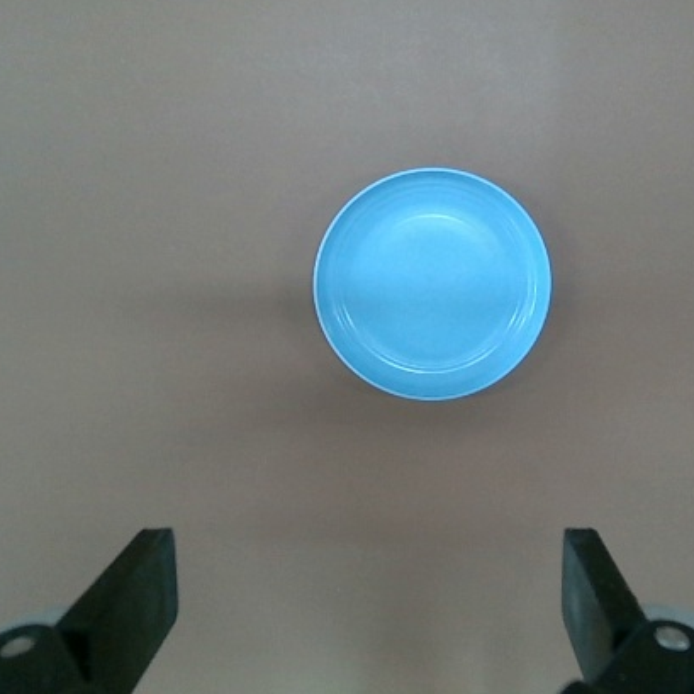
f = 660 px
### Quick one: lateral offset from the jaws to the blue plate @ (x=431, y=274)? Roughly is fine.
26 mm right

### How far does the blue plate @ (x=431, y=274) lie from the point of view of this shot? Roughly is fine.
About 562 mm

### Wrist camera view: which way, up or down, to aim the gripper at the blue plate @ (x=431, y=274)?
Up

